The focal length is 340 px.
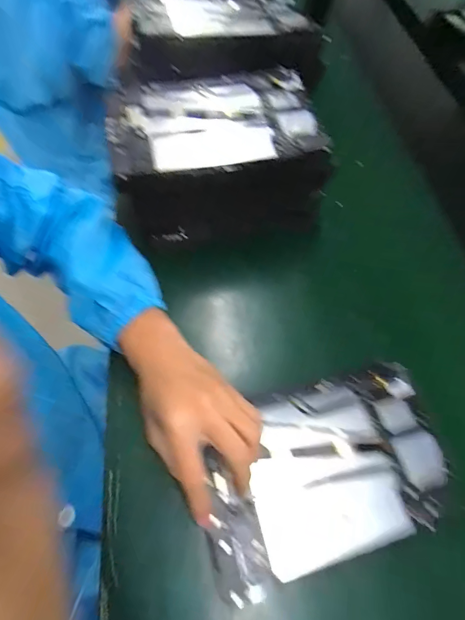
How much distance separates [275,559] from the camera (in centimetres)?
29.0

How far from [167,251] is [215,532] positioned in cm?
34.3

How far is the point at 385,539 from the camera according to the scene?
299 millimetres

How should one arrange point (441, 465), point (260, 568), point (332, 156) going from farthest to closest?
point (332, 156) → point (441, 465) → point (260, 568)

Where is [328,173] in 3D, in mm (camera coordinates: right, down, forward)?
(114, -161, 406)

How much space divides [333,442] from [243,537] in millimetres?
119

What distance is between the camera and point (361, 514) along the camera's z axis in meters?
0.308

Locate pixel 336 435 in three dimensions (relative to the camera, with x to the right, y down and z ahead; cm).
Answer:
(10.4, 12.5, 34.1)

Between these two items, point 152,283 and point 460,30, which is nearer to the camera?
point 152,283

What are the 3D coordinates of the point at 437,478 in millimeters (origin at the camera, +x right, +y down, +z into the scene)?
(196, 161, 327)

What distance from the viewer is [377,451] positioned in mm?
336

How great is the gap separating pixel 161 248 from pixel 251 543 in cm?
35.8

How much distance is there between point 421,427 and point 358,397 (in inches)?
2.71

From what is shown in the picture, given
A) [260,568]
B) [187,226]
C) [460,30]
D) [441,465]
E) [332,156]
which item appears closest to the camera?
[260,568]

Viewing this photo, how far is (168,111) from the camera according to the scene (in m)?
0.401

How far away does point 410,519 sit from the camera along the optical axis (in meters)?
0.310

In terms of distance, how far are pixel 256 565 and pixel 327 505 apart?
0.079 m

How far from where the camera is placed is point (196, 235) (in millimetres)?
449

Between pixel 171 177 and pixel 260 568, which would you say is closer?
pixel 260 568

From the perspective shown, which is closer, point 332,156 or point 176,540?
point 176,540

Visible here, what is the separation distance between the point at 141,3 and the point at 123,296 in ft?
1.424

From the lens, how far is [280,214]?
43.3 centimetres

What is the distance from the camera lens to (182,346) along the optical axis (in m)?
0.347
